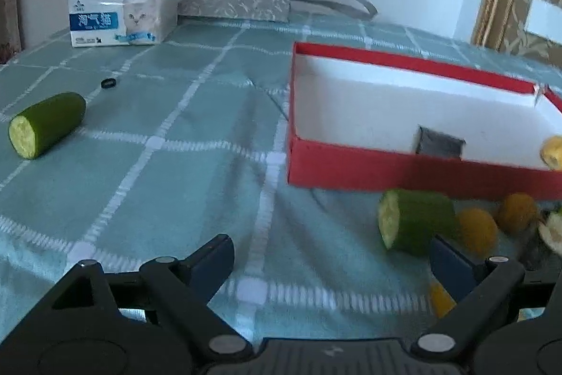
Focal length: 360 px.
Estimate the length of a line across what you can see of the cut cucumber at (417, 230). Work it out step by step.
Real span ≈ 3.3 cm
Edges: (415, 255), (421, 191)
Span in the image = √((421 − 415)² + (255 − 191)²) = 64 px
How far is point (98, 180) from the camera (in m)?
0.185
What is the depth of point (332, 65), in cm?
35.9
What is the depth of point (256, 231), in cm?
18.0
